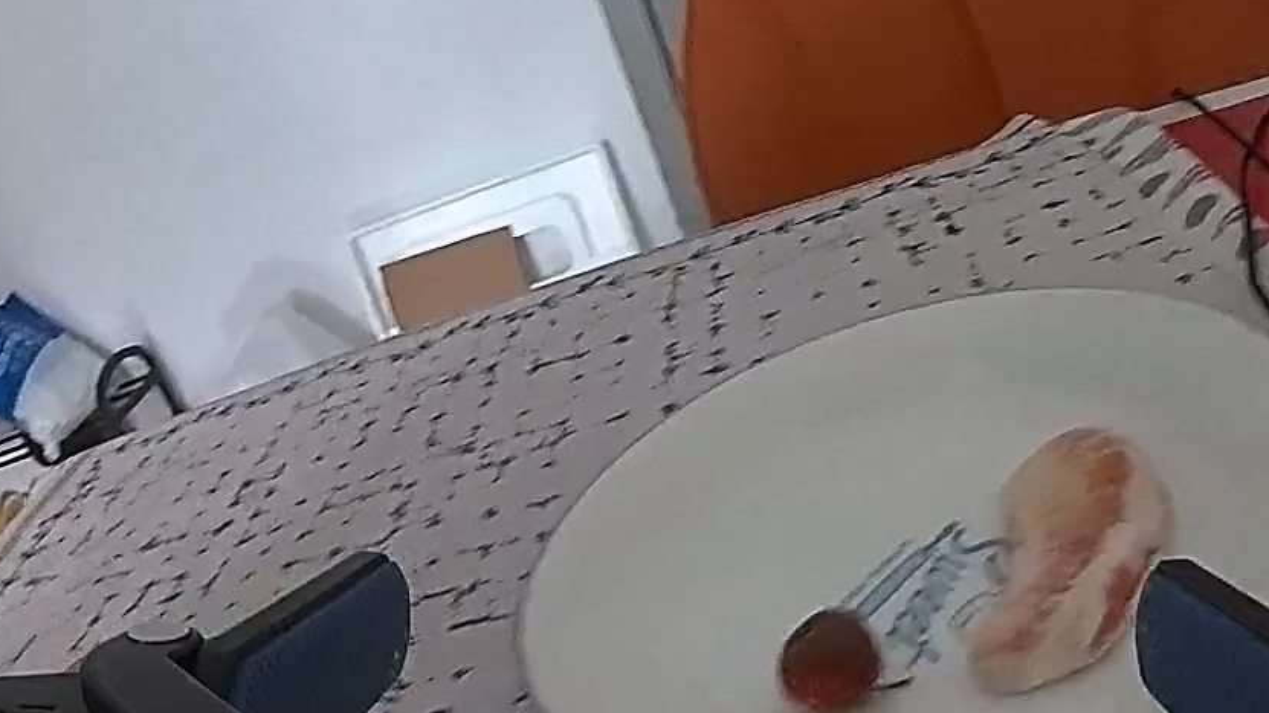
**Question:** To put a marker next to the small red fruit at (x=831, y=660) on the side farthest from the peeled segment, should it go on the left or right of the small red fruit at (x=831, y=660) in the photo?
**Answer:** left

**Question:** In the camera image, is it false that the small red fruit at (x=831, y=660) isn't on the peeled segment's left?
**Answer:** yes

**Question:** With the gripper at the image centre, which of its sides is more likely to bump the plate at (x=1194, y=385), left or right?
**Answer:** right

